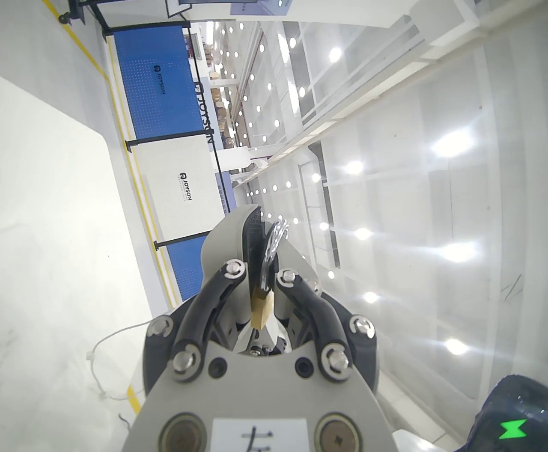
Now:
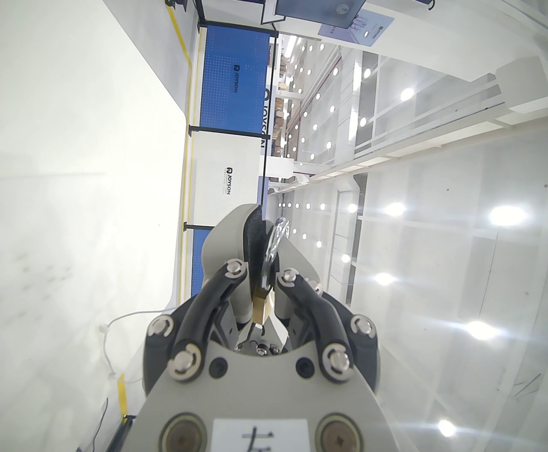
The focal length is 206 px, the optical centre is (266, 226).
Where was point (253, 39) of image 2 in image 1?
[166, 35]
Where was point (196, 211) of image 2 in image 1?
[162, 227]
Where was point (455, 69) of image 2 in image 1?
[372, 18]
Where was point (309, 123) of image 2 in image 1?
[252, 106]
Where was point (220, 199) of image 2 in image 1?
[183, 207]
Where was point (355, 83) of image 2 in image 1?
[284, 55]
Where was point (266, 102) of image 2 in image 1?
[200, 96]
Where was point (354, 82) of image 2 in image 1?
[283, 55]
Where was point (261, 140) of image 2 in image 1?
[206, 136]
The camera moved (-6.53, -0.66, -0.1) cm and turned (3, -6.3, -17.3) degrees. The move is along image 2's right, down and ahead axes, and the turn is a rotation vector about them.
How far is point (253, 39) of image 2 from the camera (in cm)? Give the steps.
In image 1: (166, 35)
Lens distortion: too large to triangulate
Estimated depth ~ 284.8 cm
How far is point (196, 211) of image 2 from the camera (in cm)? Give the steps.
In image 1: (162, 227)
Lens distortion: small
Corrected for the turn = (162, 227) rotated by (-3, 6.3, 17.3) degrees = (191, 211)
Parallax in x = 191 - 196 = -5 px, too small to triangulate
Estimated depth ~ 323.1 cm
